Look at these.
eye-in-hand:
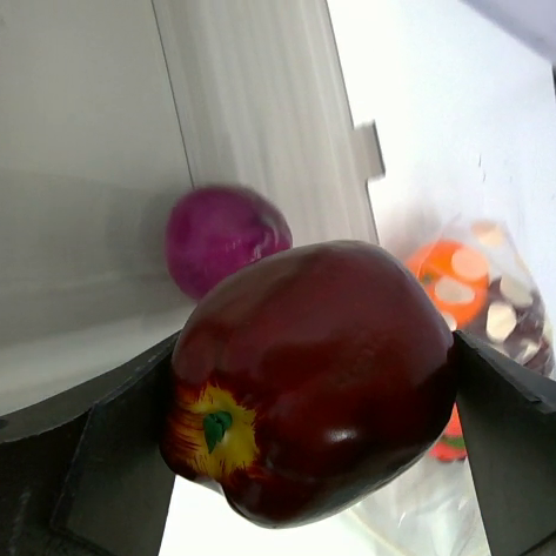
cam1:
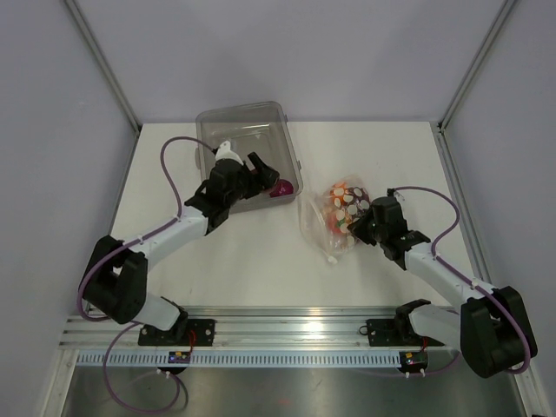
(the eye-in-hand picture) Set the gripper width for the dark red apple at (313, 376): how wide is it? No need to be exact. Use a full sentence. The breadth of the dark red apple at (313, 376) is about 76 mm.
